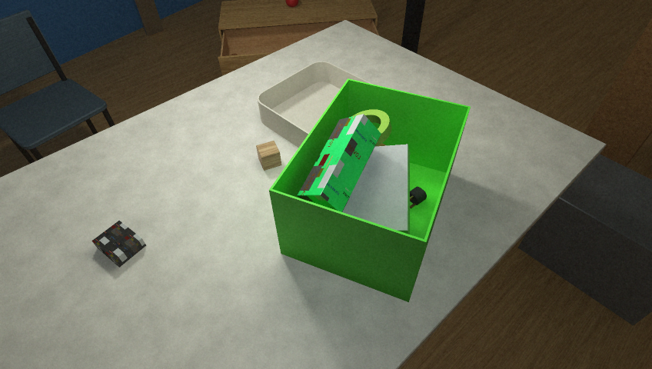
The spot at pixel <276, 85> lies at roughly 124cm from the camera.
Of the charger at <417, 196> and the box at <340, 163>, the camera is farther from the charger.
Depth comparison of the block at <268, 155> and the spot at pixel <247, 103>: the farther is the spot at pixel <247, 103>.
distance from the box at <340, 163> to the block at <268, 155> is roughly 34cm
